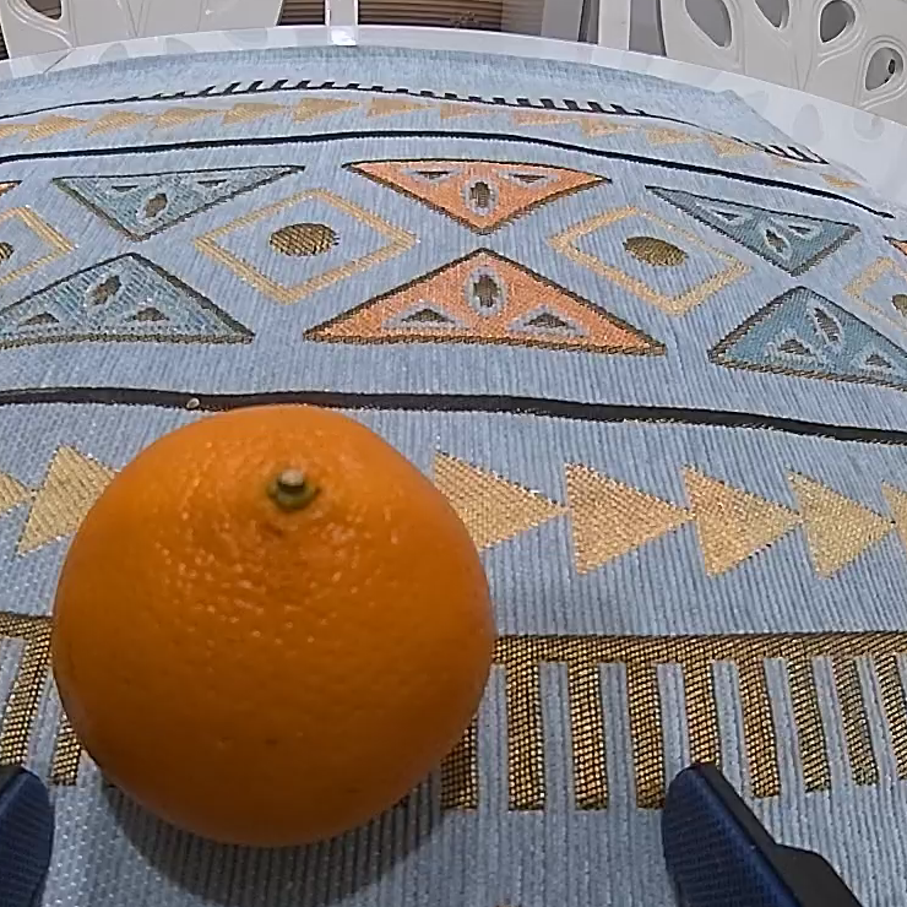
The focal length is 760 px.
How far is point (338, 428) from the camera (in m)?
0.091
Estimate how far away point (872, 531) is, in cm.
13.9
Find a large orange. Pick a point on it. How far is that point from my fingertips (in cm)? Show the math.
Where the fingertips would meet: pixel (359, 774), depth ≈ 12.9 cm
Large orange: pixel (273, 622), depth ≈ 7.6 cm
Forward = object depth - fingertip depth = 7.6 - 12.9 = -5.3 cm
Right of the fingertips ≈ -0.9 cm
Down from the fingertips ≈ -3.1 cm
Distance = √(forward² + right² + down²) = √((-5.3)² + (-0.9)² + (-3.1)²) = 6.2 cm
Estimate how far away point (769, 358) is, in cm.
17.1
